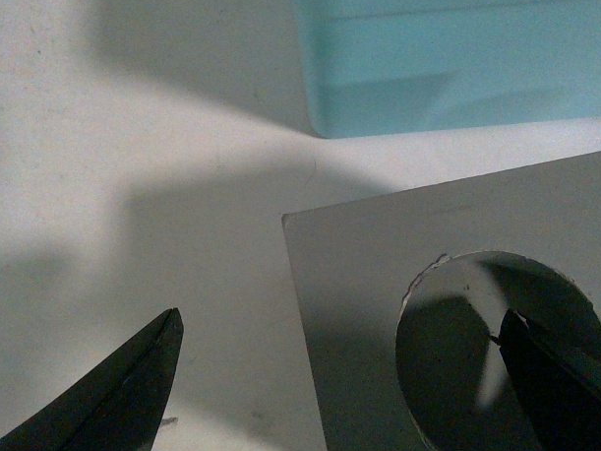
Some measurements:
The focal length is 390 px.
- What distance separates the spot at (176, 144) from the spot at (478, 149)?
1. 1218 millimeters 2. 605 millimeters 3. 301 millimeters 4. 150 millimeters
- 4. 150 millimeters
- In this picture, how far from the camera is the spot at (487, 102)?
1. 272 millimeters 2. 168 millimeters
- 2. 168 millimeters
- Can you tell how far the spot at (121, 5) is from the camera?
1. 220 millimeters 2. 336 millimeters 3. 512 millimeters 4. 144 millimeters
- 1. 220 millimeters
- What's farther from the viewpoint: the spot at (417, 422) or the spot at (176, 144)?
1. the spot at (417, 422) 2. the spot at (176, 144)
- 2. the spot at (176, 144)
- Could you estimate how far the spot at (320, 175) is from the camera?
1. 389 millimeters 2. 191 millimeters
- 2. 191 millimeters
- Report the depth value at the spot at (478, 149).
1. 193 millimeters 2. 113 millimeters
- 1. 193 millimeters
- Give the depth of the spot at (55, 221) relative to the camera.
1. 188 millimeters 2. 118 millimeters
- 1. 188 millimeters
